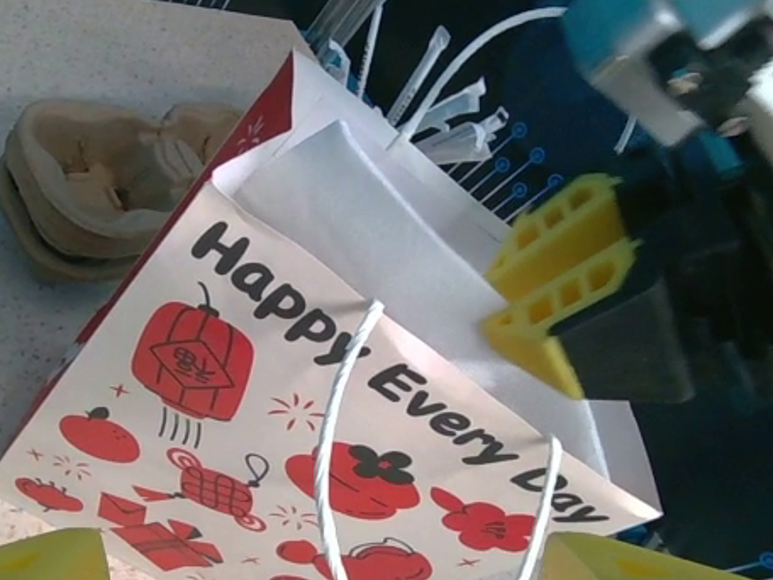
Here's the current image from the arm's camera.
- the bag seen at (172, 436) lateral side relative to the gripper: left
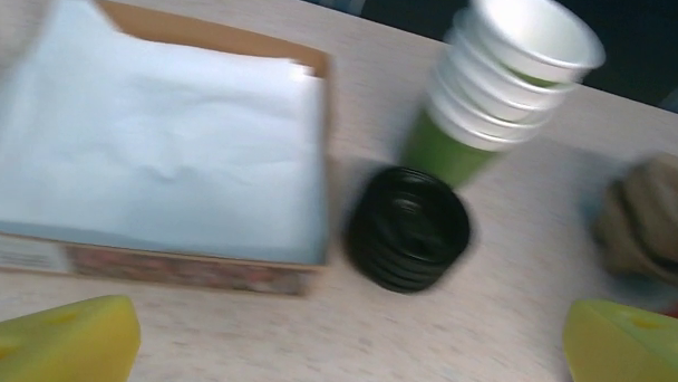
- the napkin box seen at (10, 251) lateral side relative to the gripper: left
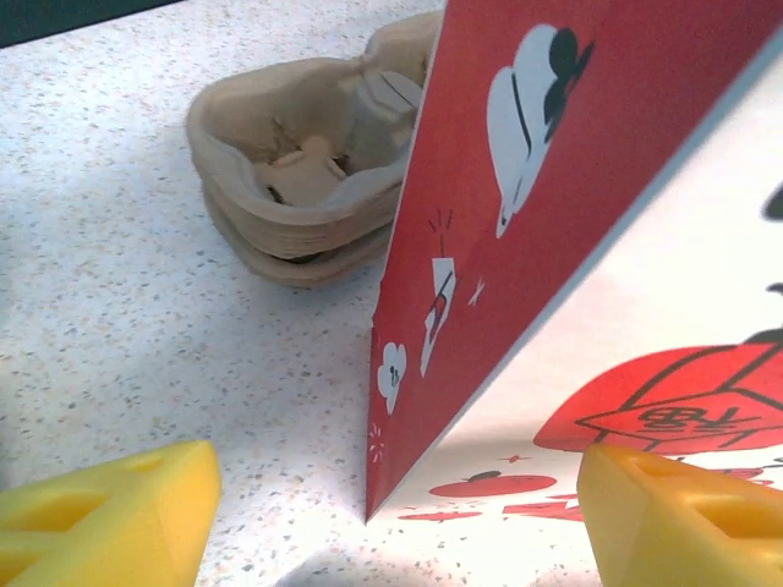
- the brown pulp cup carrier lateral side relative to the gripper: left
